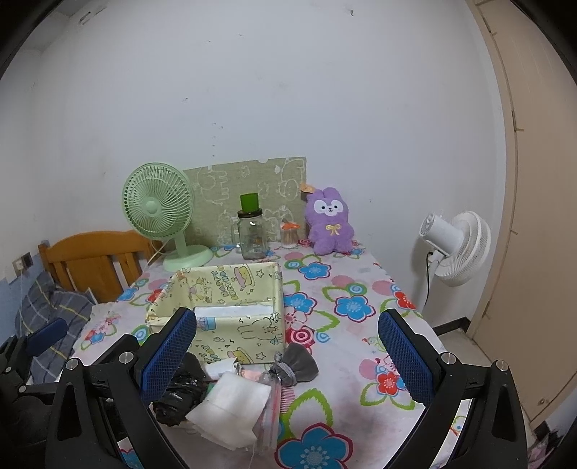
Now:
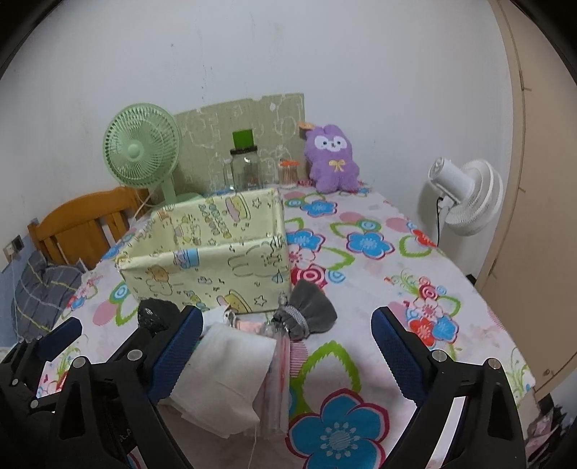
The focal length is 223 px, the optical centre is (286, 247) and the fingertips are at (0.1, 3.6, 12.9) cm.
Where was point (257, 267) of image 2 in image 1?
[259, 333]
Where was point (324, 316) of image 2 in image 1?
[308, 370]
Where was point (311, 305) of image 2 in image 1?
[299, 362]
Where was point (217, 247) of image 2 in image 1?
[228, 312]
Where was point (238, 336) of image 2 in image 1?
[243, 383]
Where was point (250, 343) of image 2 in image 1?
[252, 387]
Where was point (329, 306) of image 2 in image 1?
[313, 363]
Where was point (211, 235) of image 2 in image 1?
[221, 296]
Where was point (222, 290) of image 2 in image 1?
[231, 347]
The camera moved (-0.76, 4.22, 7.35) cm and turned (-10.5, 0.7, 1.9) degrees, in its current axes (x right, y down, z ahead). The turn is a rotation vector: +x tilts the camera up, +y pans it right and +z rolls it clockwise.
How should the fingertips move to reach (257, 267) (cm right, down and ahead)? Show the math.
Same point in image 1: (259, 333)
Lens distortion: too large to triangulate
Depth ≈ 21.3 cm
Right of the camera = (x - centre x) * depth / focal length = (257 - 286) * 21.3 / 223 = -2.8 cm
Down from the camera = (y - centre y) * depth / focal length = (267 - 247) * 21.3 / 223 = 1.9 cm
From the fingertips = (right, down, depth) - fingertips = (-2.8, 1.9, 21.3) - (0.1, 3.6, 12.9) = (-2.9, -1.7, 8.4) cm
Between the fingers? no
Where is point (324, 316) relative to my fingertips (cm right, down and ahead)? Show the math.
Same point in image 1: (308, 370)
Lens distortion: too large to triangulate
Depth ≈ 21.0 cm
Right of the camera ≈ 3.7 cm
Down from the camera ≈ 6.9 cm
From the fingertips = (right, down, depth) - fingertips = (3.7, 6.9, 21.0) - (0.1, 3.6, 12.9) = (3.6, 3.3, 8.1) cm
Between the fingers? no
